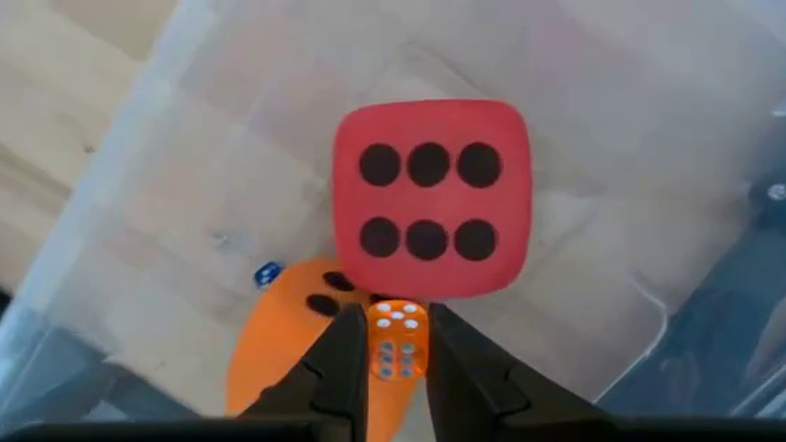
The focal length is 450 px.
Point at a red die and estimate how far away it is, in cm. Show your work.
Pixel: (430, 154)
Edge pixels: (334, 199), (530, 199)
Span in the image = 530 - 334 = 196 px
Physical span ≈ 7.6 cm
Depth = focal length * physical span / span in the image = 450 * 7.6 / 196 = 17.4 cm
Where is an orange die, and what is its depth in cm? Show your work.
Pixel: (395, 317)
Edge pixels: (398, 300), (398, 378)
Span in the image = 378 - 300 = 78 px
Physical span ≈ 1.8 cm
Depth = focal length * physical span / span in the image = 450 * 1.8 / 78 = 10.4 cm
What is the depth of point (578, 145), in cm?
24.3
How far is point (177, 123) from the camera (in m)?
0.273
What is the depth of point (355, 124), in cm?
17.9
